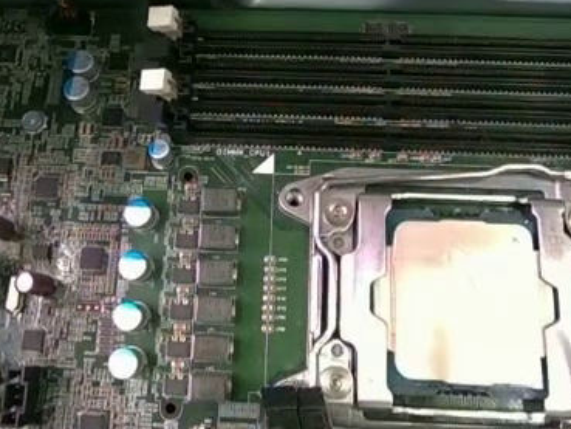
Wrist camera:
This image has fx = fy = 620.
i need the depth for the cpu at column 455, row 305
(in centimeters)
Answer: 16.9 cm
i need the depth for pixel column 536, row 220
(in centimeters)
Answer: 17.6 cm
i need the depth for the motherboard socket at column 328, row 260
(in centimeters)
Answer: 17.5 cm
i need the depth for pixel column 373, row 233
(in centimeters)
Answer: 17.4 cm
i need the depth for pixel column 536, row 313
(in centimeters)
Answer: 16.9 cm
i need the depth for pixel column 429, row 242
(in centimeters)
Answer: 17.3 cm
